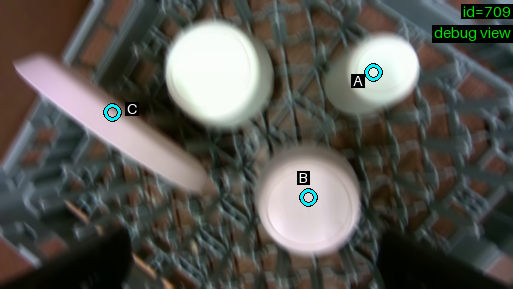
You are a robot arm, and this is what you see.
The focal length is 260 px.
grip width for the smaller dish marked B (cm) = 10.0
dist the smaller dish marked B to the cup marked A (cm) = 12.2
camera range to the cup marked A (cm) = 21.4
